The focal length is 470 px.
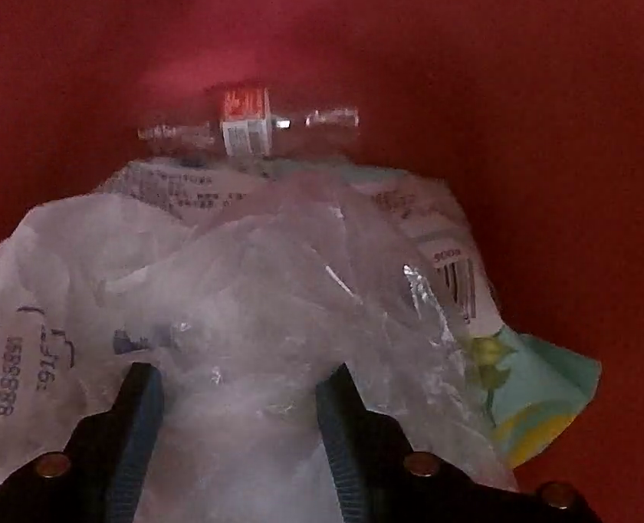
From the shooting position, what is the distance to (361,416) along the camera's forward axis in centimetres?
9.9

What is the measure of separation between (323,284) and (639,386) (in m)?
0.246

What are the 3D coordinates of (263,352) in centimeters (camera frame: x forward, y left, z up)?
(11.8, 1.5, -2.3)

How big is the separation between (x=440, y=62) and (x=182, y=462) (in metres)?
0.186

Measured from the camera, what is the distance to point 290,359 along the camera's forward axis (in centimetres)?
11.8

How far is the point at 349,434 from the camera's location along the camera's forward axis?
0.305 feet

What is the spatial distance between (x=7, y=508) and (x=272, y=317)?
0.078m

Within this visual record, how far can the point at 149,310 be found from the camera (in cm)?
12.2

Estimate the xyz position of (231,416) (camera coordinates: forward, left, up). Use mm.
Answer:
(117, 23, -40)

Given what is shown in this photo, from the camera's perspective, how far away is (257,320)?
0.391 ft

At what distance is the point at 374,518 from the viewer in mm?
73

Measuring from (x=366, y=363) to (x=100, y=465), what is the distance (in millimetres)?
69

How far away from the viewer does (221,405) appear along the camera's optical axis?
0.383 ft

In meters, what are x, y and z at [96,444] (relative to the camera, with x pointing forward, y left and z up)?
(0.082, 0.044, -0.037)

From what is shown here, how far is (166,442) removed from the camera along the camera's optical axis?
0.114 metres

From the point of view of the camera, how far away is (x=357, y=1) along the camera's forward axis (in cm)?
18.2

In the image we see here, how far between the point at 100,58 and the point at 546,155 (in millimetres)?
217
